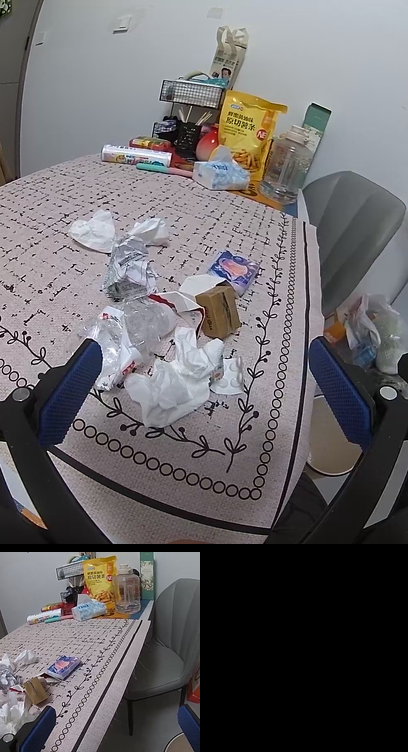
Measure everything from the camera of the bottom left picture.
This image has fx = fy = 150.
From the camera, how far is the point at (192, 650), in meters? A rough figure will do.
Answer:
It's 0.64 meters away.
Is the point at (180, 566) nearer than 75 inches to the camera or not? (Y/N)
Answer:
Y
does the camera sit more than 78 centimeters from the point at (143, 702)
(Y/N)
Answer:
Y
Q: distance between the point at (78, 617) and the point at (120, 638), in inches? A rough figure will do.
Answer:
The distance is about 11 inches.
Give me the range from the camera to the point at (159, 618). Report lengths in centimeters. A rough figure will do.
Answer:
Its depth is about 97 centimeters.
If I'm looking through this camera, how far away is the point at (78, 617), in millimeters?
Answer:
Its depth is about 677 millimeters.
